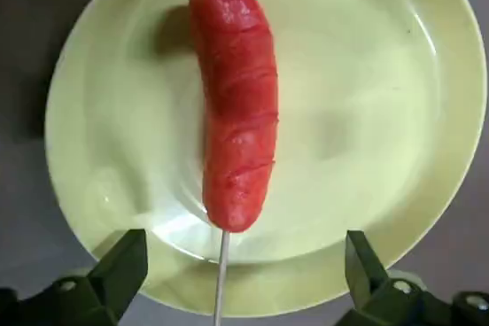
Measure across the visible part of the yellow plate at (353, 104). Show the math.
Physical size ≈ 17.9 cm
Edge pixels: (46, 112), (484, 112)
Size in pixels = 484 − 46 = 438 px
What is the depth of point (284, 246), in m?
0.182
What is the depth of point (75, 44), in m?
0.110
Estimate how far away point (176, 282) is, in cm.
16.1
